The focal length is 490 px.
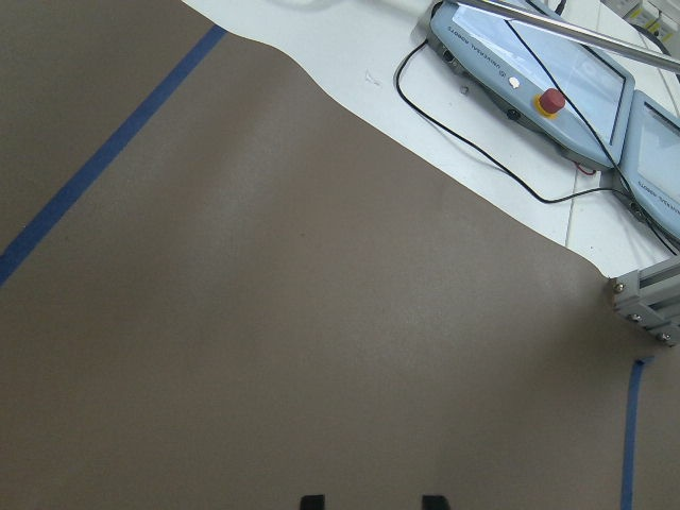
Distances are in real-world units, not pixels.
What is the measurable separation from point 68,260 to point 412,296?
20.3 cm

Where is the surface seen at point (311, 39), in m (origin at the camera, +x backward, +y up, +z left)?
(-0.543, 0.240, 0.031)

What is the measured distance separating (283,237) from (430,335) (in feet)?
0.376

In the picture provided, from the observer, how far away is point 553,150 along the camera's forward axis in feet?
2.098

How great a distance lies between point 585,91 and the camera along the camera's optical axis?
2.209ft

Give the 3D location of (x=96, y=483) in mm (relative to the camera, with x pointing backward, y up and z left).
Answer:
(-219, -101, 109)

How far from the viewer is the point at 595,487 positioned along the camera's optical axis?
32.7 cm

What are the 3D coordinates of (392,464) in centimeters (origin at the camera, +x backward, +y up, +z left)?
(-27.7, -11.6, -2.9)

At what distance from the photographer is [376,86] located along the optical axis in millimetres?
555

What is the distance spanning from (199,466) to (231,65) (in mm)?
257

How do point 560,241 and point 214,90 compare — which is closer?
point 214,90

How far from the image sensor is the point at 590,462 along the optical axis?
333 mm

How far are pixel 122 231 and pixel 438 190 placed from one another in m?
0.224

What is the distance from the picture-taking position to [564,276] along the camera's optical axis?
393 mm

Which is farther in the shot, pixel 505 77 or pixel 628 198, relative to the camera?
pixel 628 198

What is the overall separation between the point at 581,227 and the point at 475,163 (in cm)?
15.8

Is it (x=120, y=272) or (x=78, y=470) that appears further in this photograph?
(x=120, y=272)

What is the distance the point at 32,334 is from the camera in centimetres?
23.2

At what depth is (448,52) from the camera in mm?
616

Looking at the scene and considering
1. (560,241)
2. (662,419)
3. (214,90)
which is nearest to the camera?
(214,90)

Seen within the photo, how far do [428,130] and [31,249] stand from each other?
428 millimetres

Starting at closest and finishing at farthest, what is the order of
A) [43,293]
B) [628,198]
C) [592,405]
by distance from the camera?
[43,293] < [592,405] < [628,198]

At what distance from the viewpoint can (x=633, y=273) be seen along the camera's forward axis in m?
0.392
